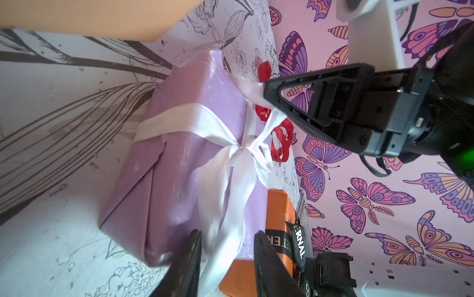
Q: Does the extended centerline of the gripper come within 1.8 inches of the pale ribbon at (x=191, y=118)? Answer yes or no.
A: No
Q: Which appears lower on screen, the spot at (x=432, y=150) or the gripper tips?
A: The gripper tips are lower in the photo.
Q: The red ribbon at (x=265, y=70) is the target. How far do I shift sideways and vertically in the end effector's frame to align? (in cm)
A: Move 9.0 centimetres to the right and 5.8 centimetres up.
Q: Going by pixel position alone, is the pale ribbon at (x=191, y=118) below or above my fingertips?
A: The pale ribbon at (x=191, y=118) appears above the fingertips in the photo.
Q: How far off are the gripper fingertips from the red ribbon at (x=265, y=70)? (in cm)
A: I estimate 39.3 centimetres.
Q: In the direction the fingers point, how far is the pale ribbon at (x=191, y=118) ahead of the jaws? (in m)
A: Approx. 0.042 metres.
